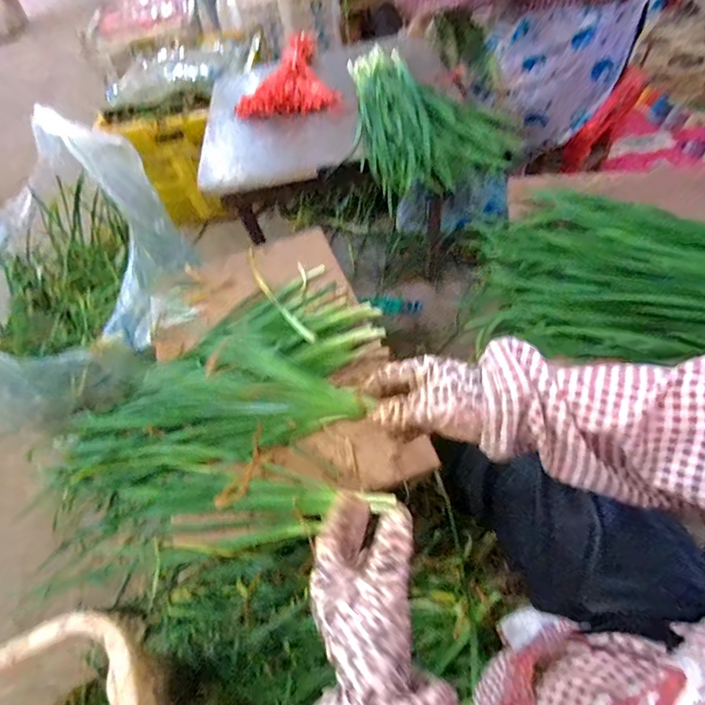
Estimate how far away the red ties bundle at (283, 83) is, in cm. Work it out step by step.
Opposite edges: (237, 103), (340, 103)
Actual size: about 26.2 cm
Apparent size = 340 - 237 = 103 px
Focal length: about 420 px
Depth = focal length * actual size / apparent size = 420 * 26.2 / 103 = 106.8 cm
